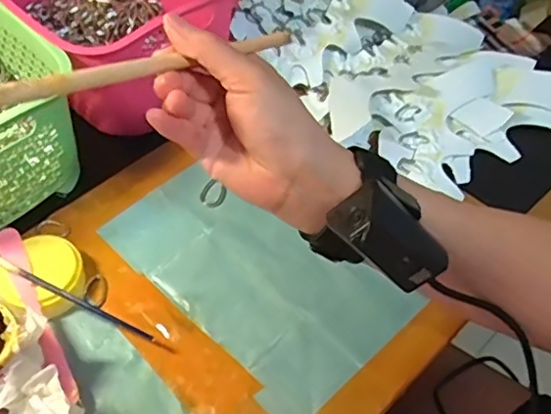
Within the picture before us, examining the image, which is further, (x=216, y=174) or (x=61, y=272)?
(x=61, y=272)

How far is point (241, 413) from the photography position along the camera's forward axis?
16.41 inches

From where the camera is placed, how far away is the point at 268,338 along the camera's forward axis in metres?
0.455

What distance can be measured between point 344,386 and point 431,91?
1.084 feet

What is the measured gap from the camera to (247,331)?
458mm

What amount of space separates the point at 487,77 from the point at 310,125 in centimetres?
36.2

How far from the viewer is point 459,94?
0.607 meters

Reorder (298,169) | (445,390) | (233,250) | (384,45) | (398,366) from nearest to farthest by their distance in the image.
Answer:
1. (298,169)
2. (398,366)
3. (233,250)
4. (445,390)
5. (384,45)

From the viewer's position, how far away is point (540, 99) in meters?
0.600

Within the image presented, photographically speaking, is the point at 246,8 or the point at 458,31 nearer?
the point at 246,8

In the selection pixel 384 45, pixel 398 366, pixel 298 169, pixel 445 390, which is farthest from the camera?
pixel 384 45

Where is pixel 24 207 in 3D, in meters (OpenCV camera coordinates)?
(-0.219, 0.001, 0.497)

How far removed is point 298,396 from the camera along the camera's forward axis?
42.7cm

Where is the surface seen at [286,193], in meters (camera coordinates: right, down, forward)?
(0.006, -0.008, 0.334)

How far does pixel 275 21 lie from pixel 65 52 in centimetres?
24.9

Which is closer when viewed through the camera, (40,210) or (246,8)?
(40,210)

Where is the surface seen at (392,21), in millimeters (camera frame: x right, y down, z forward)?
(139, -220, 697)

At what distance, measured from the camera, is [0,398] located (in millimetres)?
362

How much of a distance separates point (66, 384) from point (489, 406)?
0.403 metres

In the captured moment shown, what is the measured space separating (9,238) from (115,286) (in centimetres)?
9.6

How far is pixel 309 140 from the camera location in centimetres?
33.6

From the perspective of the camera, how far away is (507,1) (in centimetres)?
103.9

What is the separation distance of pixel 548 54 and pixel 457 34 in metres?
0.322
